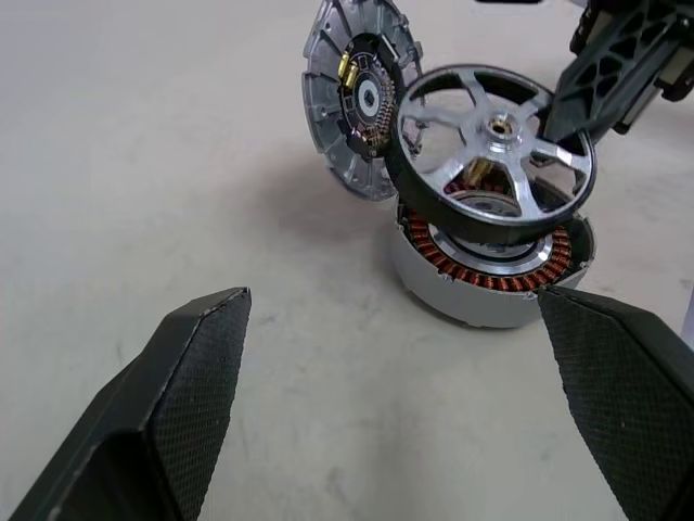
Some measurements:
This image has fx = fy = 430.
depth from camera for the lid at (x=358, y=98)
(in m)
0.165
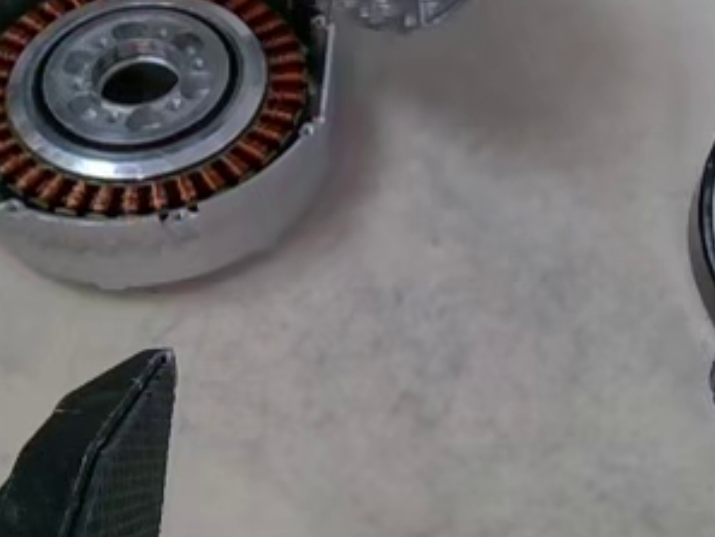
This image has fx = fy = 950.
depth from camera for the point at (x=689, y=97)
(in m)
0.229
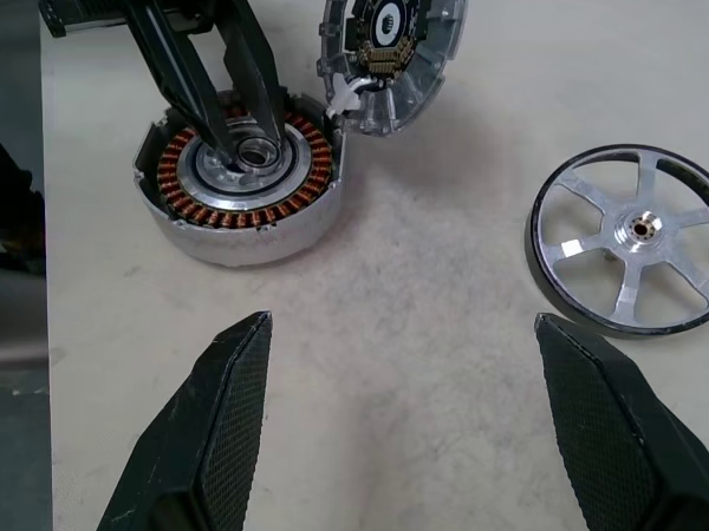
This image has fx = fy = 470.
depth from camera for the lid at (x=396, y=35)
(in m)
0.174
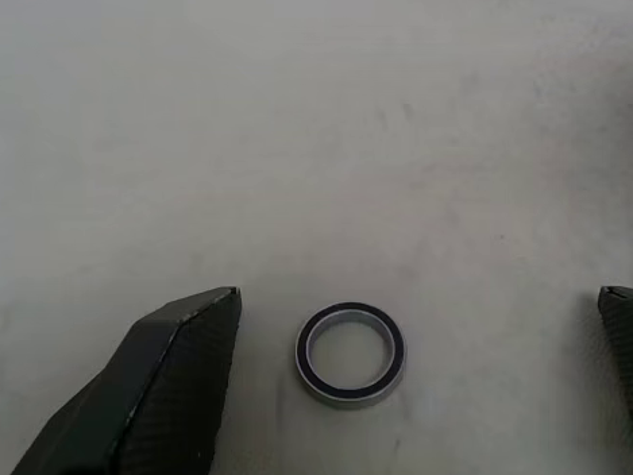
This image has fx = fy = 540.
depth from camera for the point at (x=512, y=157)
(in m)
0.127
